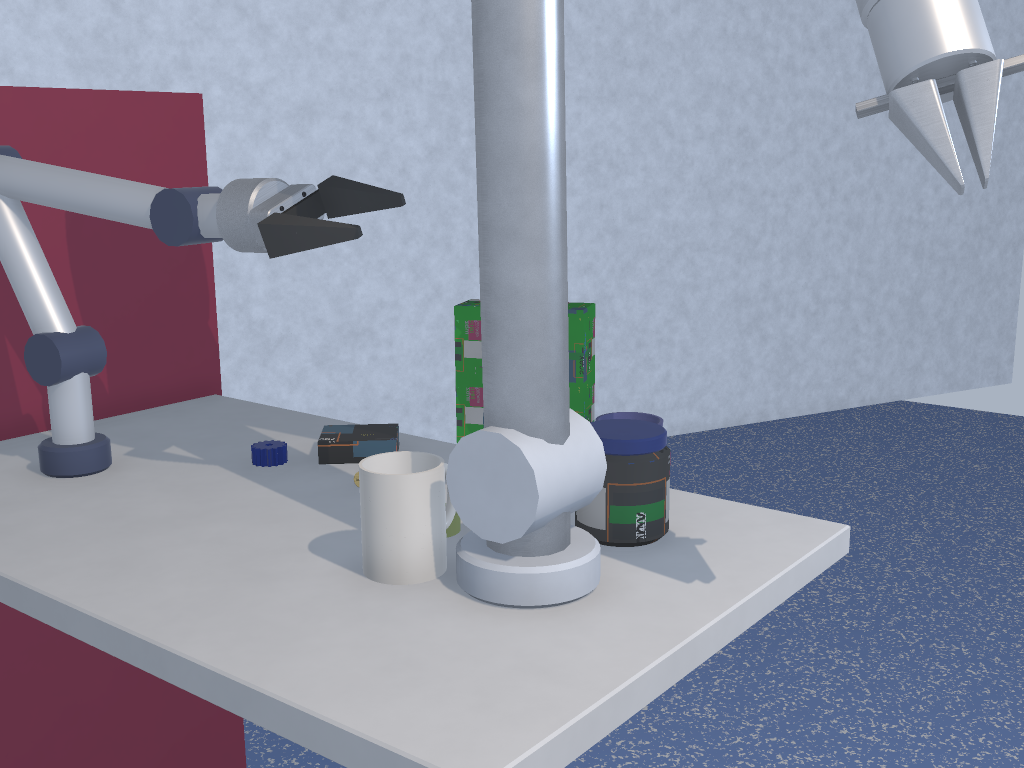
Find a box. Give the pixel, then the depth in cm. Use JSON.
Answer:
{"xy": [356, 442], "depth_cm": 127.6}

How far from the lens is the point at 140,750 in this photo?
5.320ft

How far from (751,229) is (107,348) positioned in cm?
370.5

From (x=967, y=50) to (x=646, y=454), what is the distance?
45.1cm

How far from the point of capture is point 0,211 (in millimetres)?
1222

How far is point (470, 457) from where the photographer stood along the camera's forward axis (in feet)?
2.884

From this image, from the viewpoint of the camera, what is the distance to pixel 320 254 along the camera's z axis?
390.7 centimetres

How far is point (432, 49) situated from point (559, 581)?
11.120ft

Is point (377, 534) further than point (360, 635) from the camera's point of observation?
Yes

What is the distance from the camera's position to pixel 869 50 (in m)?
4.913

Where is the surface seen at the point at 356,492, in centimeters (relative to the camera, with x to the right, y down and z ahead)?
(-16.6, 11.5, 117.4)

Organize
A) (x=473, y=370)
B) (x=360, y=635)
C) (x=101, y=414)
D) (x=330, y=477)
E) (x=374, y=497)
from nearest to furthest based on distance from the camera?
(x=360, y=635) < (x=374, y=497) < (x=473, y=370) < (x=330, y=477) < (x=101, y=414)

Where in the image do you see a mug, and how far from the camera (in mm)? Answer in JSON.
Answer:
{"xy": [404, 517], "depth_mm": 913}

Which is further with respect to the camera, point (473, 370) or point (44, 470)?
point (44, 470)

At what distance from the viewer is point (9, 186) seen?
120.6cm

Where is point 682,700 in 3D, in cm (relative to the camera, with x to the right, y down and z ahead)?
(38.8, 72.0, 251.0)

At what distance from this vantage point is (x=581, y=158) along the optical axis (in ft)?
14.202

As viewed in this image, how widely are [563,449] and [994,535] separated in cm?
309.0

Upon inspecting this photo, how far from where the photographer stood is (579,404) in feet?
3.677
